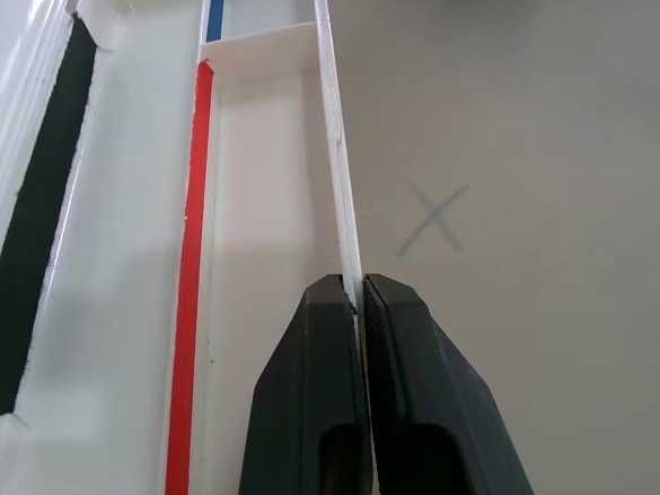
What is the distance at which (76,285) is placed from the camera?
0.125m

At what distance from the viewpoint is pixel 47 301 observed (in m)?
0.124

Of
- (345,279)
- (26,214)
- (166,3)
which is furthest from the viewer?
(166,3)

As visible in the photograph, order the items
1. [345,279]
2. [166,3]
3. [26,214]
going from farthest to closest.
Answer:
[166,3] → [26,214] → [345,279]

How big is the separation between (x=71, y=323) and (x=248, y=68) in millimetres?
99

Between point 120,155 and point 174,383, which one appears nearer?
point 174,383

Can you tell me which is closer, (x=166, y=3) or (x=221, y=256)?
(x=221, y=256)

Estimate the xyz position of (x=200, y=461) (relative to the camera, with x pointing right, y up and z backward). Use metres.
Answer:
(-0.029, -0.049, -0.099)

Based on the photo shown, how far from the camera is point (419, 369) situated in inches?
2.52

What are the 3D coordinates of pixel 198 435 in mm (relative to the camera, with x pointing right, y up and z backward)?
(-31, -44, -102)

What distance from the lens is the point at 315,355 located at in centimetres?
6.6

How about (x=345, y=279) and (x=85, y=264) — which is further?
(x=85, y=264)

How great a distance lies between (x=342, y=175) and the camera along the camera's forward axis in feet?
0.345

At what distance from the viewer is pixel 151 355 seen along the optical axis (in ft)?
0.371

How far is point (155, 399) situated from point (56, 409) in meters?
0.027

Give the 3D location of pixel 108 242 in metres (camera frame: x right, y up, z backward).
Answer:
(-0.065, 0.001, -0.131)

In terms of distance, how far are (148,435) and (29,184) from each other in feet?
0.257

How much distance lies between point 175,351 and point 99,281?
3.4 cm

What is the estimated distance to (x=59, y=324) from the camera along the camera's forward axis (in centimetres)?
12.1

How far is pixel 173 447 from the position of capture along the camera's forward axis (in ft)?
0.332

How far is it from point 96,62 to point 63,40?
0.017 metres

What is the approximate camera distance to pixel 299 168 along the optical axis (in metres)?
0.138
